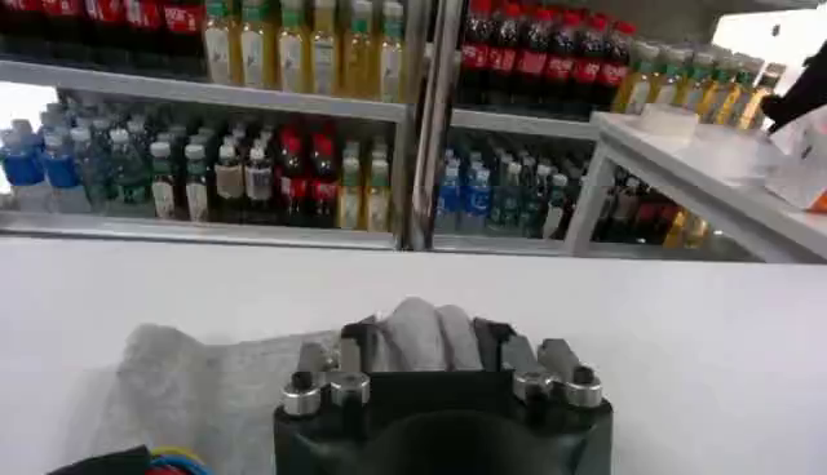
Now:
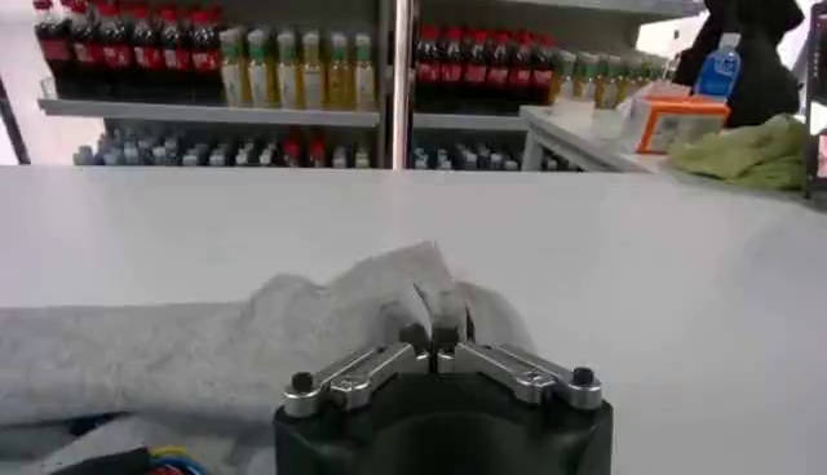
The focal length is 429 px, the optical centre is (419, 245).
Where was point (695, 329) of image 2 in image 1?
out of view
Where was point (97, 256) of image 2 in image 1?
out of view
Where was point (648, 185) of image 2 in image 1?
out of view
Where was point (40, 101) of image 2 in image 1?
out of view
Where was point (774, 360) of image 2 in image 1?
out of view
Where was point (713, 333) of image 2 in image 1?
out of view
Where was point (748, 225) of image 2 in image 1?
out of view
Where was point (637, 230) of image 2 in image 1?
out of view
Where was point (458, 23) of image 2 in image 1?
out of view
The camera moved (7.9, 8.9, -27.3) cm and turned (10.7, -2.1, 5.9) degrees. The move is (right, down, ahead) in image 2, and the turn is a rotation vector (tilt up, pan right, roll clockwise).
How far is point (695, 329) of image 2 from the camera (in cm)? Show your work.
Match in image 1: out of view, so can't triangulate
Depth ≈ 29.4 cm
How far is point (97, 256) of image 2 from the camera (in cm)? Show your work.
Match in image 1: out of view, so can't triangulate
Depth ≈ 32.5 cm
